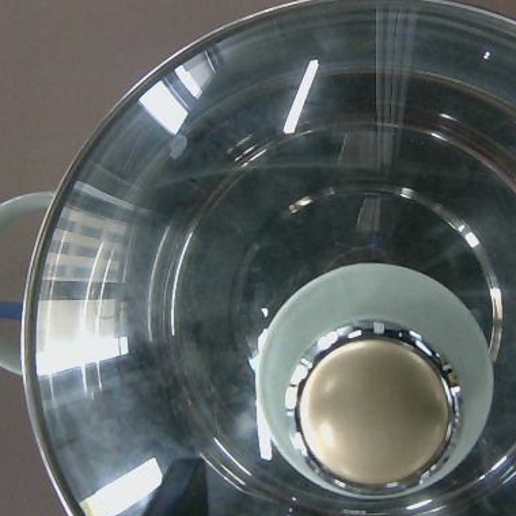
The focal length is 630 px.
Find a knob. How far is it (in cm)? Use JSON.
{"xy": [378, 416], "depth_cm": 14.8}
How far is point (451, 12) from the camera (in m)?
0.196
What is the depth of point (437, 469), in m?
0.152
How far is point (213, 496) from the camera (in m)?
0.232
